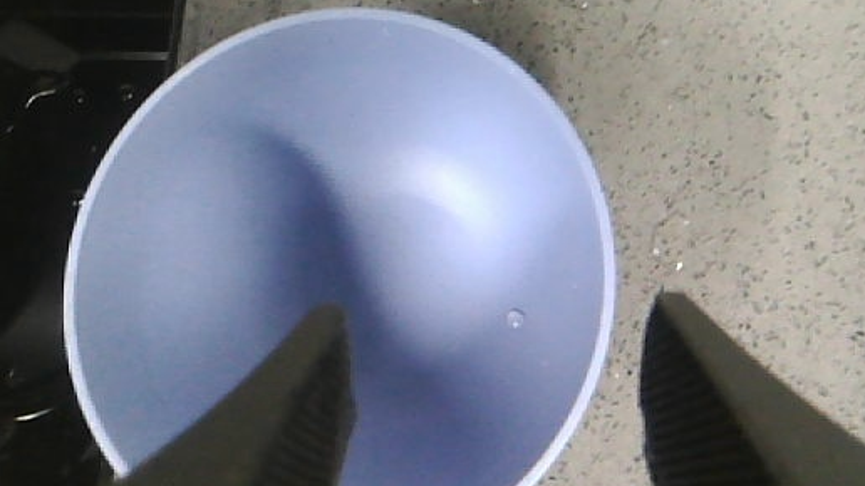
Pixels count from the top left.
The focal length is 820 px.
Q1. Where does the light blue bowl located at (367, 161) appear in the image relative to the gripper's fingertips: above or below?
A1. above

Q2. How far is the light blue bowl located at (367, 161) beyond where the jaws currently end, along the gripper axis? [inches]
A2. 6.5 inches

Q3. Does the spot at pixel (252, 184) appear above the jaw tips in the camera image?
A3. yes

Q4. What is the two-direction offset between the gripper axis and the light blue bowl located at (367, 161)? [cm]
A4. left by 4.5 centimeters and down by 3.7 centimeters

